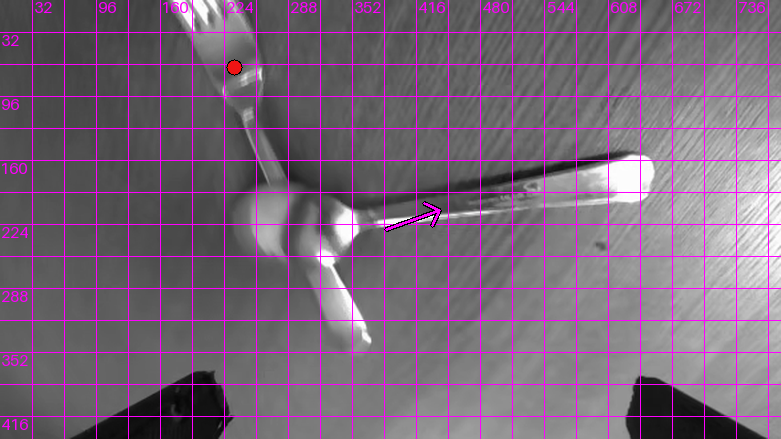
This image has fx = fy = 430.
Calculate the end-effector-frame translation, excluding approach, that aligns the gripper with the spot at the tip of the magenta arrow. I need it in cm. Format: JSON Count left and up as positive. {"left_cm": -0.7, "up_cm": 0.2}
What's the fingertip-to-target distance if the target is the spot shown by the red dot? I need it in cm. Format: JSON {"result_cm": 16.3}
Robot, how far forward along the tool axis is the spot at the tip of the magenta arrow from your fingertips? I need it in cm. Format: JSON {"result_cm": 10.8}
